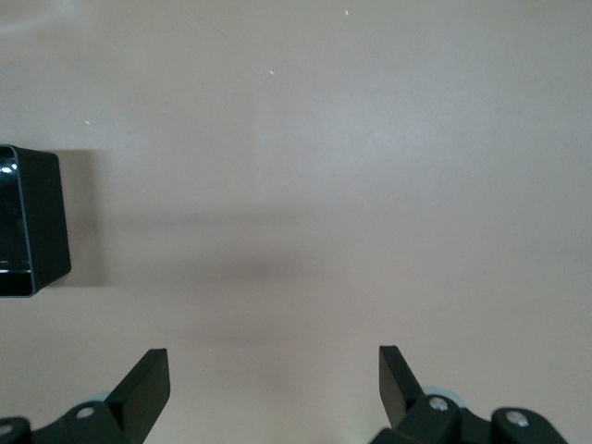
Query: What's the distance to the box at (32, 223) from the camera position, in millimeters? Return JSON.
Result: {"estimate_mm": 562}
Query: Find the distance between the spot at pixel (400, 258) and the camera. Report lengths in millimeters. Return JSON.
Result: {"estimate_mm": 631}
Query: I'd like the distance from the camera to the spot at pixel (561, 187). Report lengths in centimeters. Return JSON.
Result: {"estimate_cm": 59}
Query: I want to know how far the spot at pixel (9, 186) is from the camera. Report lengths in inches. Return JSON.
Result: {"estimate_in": 24}
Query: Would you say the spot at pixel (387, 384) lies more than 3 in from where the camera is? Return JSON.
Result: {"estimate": true}
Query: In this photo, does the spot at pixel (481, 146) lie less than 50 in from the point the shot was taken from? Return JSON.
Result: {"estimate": true}
